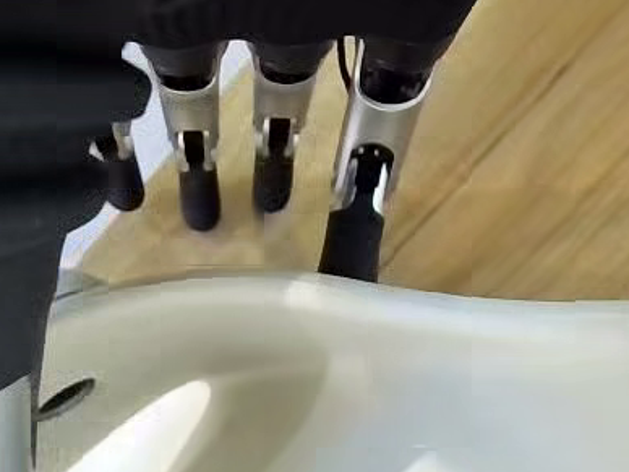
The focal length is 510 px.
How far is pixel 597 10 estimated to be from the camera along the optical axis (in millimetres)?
190

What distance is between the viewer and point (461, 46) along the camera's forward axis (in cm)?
20.4

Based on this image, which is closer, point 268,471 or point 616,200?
point 268,471

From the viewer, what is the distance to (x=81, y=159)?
60 mm

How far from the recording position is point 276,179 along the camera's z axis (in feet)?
0.536

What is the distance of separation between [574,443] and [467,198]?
83 millimetres

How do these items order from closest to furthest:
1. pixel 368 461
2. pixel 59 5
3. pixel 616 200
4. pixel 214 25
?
pixel 59 5
pixel 214 25
pixel 368 461
pixel 616 200

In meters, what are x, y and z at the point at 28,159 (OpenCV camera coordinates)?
(-0.032, -0.009, 0.054)

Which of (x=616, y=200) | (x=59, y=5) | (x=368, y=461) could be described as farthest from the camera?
(x=616, y=200)

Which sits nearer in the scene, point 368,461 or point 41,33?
point 41,33

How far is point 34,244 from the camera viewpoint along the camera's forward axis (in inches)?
2.24

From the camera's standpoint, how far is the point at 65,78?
0.053 meters

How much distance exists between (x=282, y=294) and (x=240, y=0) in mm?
56

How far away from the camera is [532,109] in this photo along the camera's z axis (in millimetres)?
183

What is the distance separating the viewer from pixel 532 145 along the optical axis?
178mm

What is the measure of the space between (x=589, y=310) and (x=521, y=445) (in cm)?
3.3

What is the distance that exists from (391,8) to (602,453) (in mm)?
101

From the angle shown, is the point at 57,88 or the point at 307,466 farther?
the point at 307,466

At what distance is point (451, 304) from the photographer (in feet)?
0.380

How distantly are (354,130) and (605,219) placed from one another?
77 millimetres

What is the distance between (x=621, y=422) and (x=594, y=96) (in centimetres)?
10.3

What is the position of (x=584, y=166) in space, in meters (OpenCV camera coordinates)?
(0.079, -0.020, 0.169)

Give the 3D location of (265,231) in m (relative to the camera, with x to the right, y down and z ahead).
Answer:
(-0.020, -0.002, 0.207)
